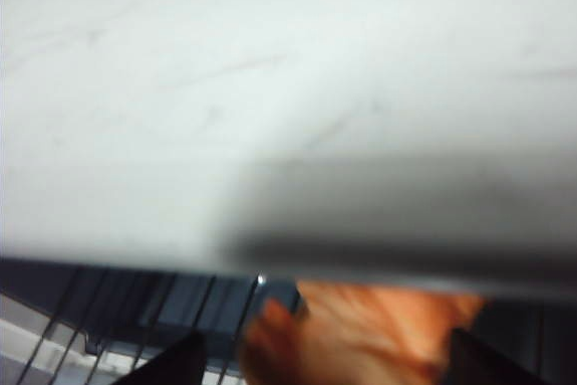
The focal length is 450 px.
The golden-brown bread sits 5.2 inches from the camera.
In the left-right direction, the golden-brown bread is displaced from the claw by 0.1 inches right.
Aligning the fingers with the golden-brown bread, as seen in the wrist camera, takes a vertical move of 0.5 inches down.
